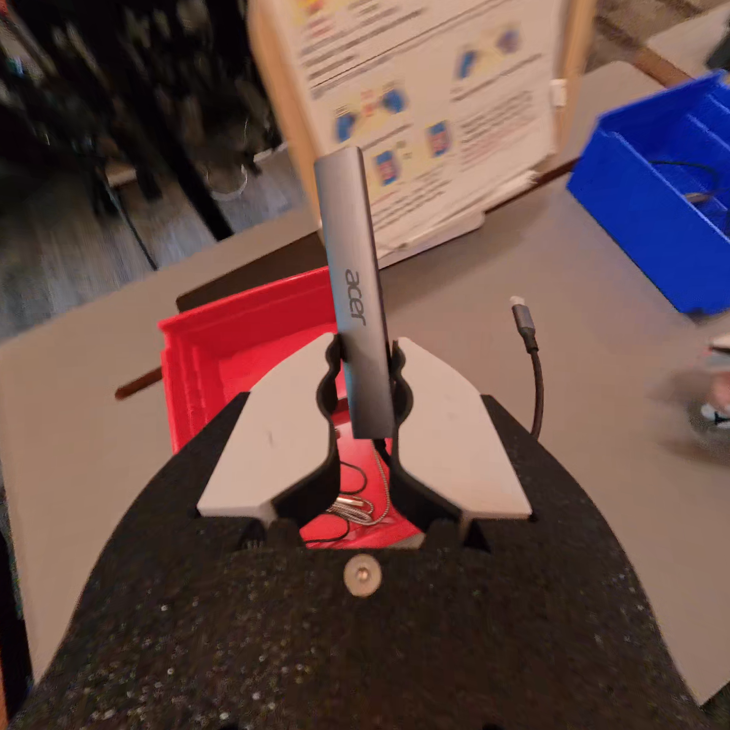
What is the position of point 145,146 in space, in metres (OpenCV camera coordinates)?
(-1.087, -1.081, 1.513)

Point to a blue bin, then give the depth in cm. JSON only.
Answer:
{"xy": [663, 197], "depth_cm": 37.5}

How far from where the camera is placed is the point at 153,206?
145.9 cm

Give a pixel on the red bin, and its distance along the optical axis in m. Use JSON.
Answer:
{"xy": [237, 347], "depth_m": 0.415}

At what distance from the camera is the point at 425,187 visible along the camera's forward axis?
330 mm

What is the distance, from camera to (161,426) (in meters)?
0.400

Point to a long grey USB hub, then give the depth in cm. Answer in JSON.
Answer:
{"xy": [349, 253], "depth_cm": 12.5}

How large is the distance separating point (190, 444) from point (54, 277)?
6.246 ft

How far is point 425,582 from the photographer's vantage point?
0.048 m

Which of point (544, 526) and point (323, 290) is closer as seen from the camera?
point (544, 526)

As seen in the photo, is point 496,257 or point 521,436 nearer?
point 521,436

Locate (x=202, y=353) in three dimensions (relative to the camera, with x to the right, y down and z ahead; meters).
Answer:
(-0.207, -0.015, 0.390)

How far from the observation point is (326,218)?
0.127 metres

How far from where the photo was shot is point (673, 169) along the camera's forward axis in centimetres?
50.0

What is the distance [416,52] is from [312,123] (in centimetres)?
11.0

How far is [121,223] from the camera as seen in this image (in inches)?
56.78

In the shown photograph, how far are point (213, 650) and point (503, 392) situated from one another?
40.6 centimetres

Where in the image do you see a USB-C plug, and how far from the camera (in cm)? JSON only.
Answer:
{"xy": [523, 322], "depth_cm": 24.4}

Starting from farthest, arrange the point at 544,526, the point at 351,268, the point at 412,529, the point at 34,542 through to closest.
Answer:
the point at 34,542, the point at 412,529, the point at 351,268, the point at 544,526

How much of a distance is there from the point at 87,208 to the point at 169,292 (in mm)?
1611

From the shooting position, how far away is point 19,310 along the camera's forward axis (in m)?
1.320
